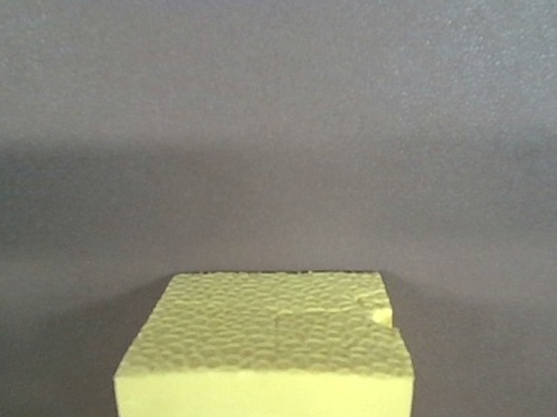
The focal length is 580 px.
(1) I'd like to know the distance between the spot at pixel x=153, y=174 and the spot at pixel x=303, y=311.
A) 2.4 in
B) 1.1 in
C) 0.5 in
Solution: A) 2.4 in
(2) Which would the camera see as farther away: the spot at pixel x=303, y=311 or the spot at pixel x=66, y=375?
A) the spot at pixel x=66, y=375
B) the spot at pixel x=303, y=311
Solution: A) the spot at pixel x=66, y=375
(3) How far does the spot at pixel x=153, y=174 lie from the point of view of this shot?
A) 6.5 in
B) 3.9 in
Solution: A) 6.5 in
(4) Please tell me the depth of the spot at pixel x=62, y=38 as seen from the camera.
A) 6.3 in
B) 2.5 in
C) 9.9 in
D) 4.0 in
Solution: A) 6.3 in
(5) Using depth, how far is the spot at pixel x=81, y=221 from the spot at pixel x=62, y=38?
A) 0.6 in
B) 2.0 in
C) 3.7 in
D) 1.0 in
Solution: B) 2.0 in
(6) In this picture, how far from the camera is the spot at pixel x=382, y=163?
A) 9.3 in
B) 4.4 in
C) 6.4 in
D) 13.6 in
Solution: C) 6.4 in
(7) How far into the scene is the spot at pixel x=472, y=408, counting from the camera?
A) 4.6 in
B) 6.8 in
C) 3.1 in
Solution: B) 6.8 in
